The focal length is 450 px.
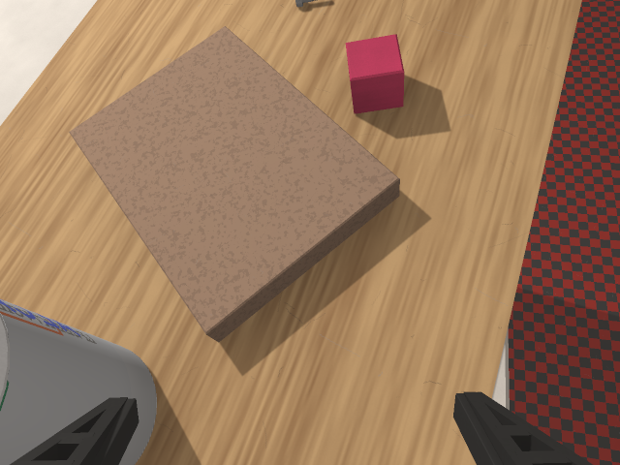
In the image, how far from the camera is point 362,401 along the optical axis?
0.724ft

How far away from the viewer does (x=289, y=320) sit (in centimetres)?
24.4

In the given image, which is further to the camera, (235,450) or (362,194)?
(362,194)

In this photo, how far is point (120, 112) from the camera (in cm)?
30.4

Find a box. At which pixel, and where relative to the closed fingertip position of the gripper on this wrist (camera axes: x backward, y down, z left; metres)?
(232, 178), offset (-0.153, -0.075, 0.043)

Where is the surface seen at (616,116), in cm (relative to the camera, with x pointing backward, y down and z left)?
(-104.4, -26.6, -70.4)

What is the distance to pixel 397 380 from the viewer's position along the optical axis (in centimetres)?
22.2

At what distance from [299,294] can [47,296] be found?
155 mm

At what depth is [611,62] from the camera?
1111mm

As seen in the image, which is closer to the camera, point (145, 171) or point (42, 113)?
point (145, 171)

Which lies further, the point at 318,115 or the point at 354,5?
the point at 354,5

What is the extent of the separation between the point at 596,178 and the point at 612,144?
3.94 inches

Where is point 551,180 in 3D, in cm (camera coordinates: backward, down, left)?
(-100.3, -11.4, -53.3)

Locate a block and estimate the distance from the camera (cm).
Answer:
[376,74], 26.7 cm

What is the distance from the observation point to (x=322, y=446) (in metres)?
0.215

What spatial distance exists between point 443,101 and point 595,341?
0.772m

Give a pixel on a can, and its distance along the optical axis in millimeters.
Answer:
[63, 382], 167 millimeters

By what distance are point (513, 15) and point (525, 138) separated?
10.2cm

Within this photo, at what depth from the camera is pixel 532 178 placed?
0.257 metres

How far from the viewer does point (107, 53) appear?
364mm
